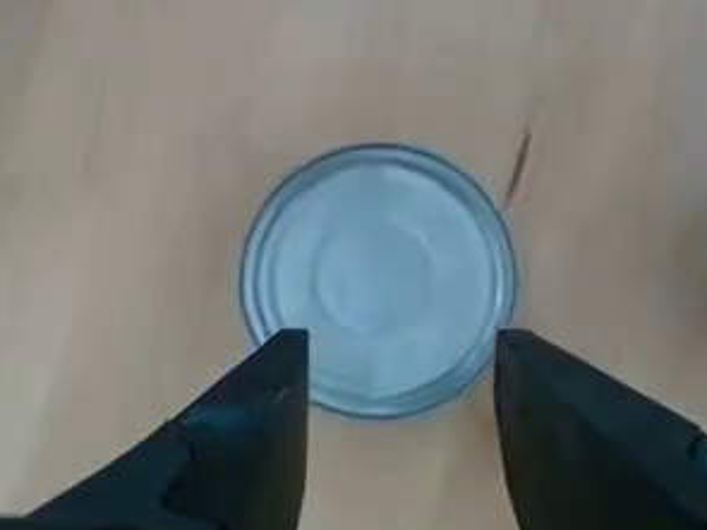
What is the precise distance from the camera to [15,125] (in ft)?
0.952

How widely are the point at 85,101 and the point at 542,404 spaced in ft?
0.822

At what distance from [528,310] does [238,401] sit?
0.195 metres

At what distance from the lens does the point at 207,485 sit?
0.204 feet

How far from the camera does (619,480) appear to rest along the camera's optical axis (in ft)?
0.229

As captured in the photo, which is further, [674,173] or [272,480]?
[674,173]

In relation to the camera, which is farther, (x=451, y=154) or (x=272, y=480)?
(x=451, y=154)

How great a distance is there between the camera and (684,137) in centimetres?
26.9

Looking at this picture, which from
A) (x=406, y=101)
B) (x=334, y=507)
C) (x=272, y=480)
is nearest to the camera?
(x=272, y=480)

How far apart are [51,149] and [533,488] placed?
0.248 meters

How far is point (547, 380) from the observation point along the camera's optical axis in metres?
0.087

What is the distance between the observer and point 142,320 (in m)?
0.273

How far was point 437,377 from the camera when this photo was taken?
9.63 inches

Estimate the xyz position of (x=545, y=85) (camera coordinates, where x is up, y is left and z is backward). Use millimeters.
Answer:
(64, -67, -276)

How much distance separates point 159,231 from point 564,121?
0.488 ft

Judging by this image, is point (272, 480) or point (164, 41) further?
point (164, 41)

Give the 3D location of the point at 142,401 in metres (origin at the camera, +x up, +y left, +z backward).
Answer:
(-0.047, 0.073, -0.267)

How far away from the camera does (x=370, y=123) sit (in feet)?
0.914

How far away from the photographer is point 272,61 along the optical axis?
286mm

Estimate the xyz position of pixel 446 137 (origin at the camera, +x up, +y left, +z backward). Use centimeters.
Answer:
(4.5, -3.3, -27.5)

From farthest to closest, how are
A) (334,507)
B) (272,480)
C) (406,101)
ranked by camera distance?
1. (406,101)
2. (334,507)
3. (272,480)

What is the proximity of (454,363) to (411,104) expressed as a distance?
0.095 meters

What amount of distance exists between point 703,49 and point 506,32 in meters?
0.067
